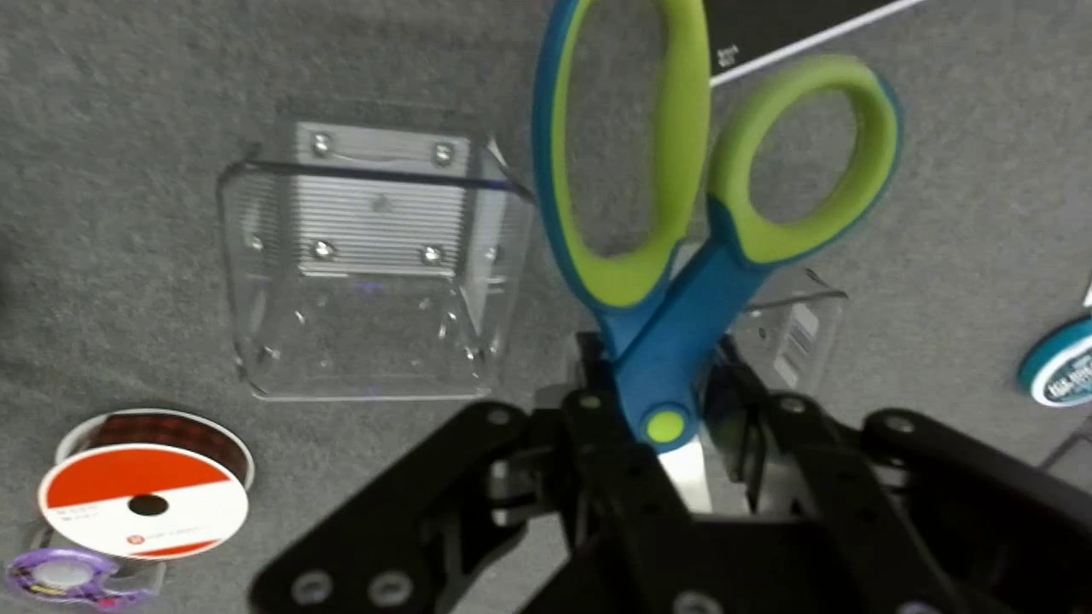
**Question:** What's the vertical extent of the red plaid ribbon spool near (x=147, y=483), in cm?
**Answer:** 2.8 cm

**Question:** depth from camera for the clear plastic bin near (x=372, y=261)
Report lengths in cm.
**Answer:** 30.6 cm

